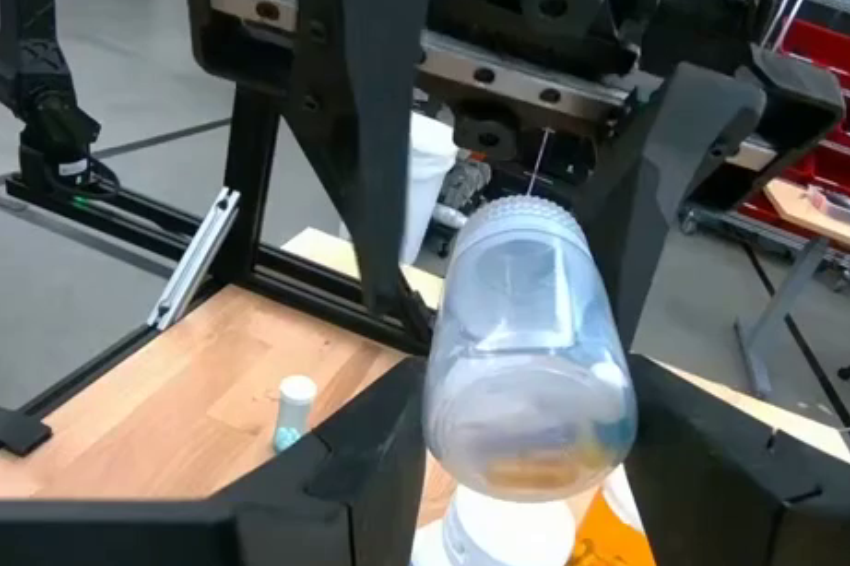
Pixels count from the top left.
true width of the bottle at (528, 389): 2.9 centimetres
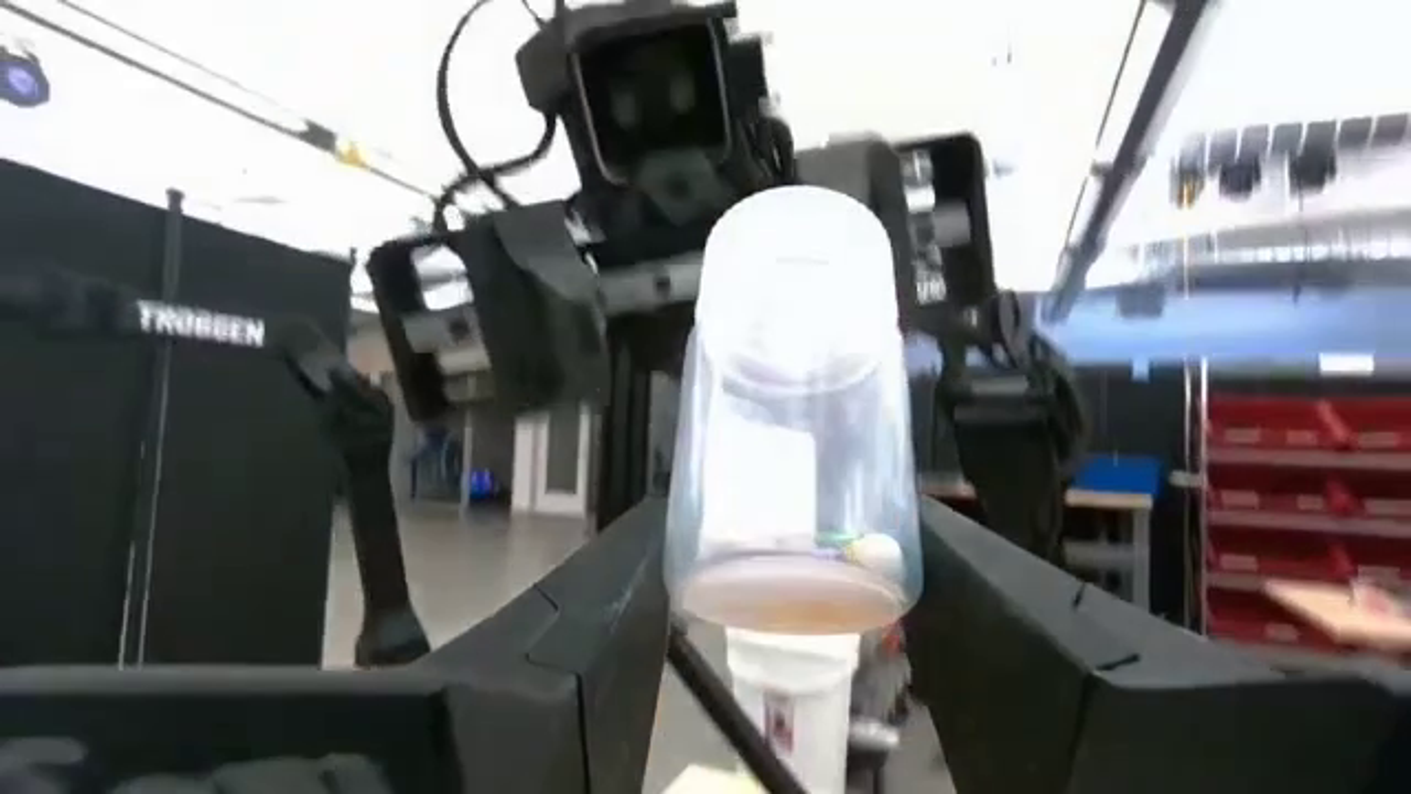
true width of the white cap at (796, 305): 2.8 centimetres
